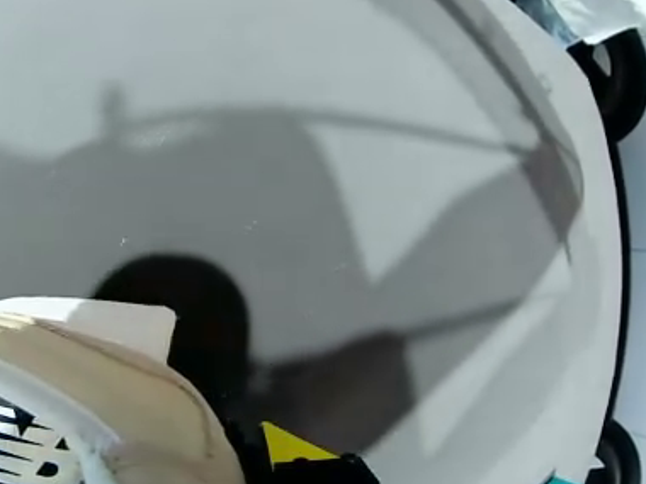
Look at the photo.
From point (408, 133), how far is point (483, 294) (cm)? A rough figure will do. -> 12 centimetres
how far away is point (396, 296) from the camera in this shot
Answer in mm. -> 194 millimetres
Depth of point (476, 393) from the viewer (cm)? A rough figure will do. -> 23 centimetres
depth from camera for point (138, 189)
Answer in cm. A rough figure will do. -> 13 centimetres
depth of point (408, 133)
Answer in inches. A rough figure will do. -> 8 inches
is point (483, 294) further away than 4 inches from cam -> yes
